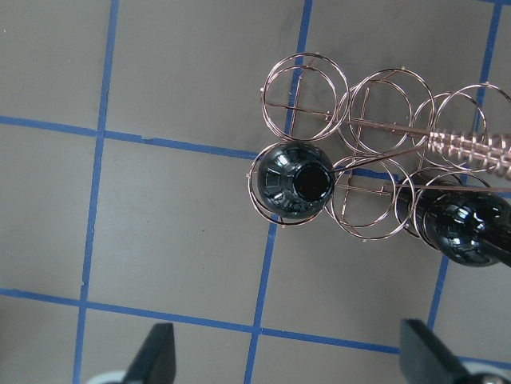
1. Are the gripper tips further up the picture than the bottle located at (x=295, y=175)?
No
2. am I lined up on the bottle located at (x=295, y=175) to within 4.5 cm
No
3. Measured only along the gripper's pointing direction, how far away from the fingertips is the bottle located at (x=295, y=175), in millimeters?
84
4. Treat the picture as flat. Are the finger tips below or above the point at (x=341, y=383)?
Above
